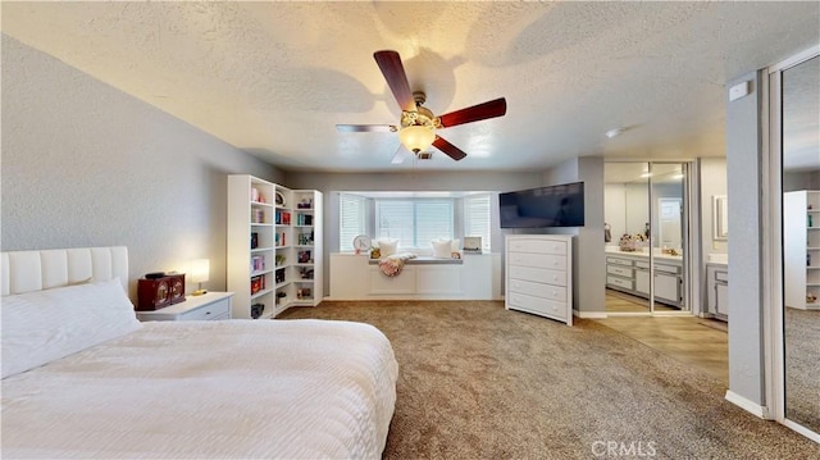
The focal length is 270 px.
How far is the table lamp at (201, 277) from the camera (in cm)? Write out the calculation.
Opposite edges: (200, 258), (198, 295)
Actual span ≈ 35.6 cm
Span in pixels = √((200 - 198)² + (295 - 258)²) = 37 px
Distance from the camera = focal length · actual span / span in pixels = 270 · 35.6 / 37 = 259.8 cm
